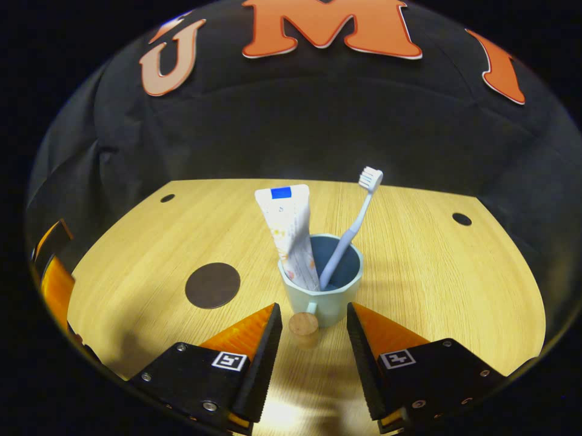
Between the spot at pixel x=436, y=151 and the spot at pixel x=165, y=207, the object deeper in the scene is the spot at pixel x=165, y=207.
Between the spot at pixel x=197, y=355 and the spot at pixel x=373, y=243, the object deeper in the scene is the spot at pixel x=373, y=243.
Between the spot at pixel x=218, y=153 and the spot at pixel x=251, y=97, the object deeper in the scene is the spot at pixel x=218, y=153.
